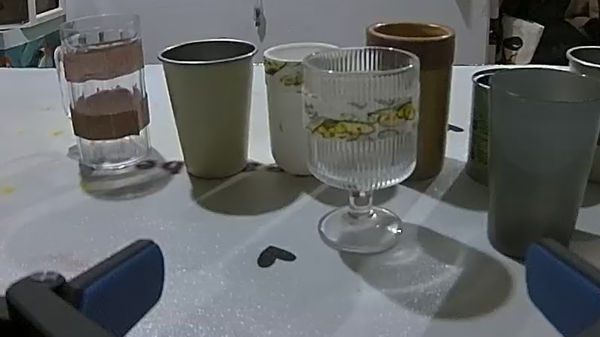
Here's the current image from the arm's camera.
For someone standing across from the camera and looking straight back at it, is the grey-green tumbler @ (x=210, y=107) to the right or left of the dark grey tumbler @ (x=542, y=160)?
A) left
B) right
B
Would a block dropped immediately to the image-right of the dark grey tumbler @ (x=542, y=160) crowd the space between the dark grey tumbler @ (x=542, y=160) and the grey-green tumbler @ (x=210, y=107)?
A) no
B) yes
A
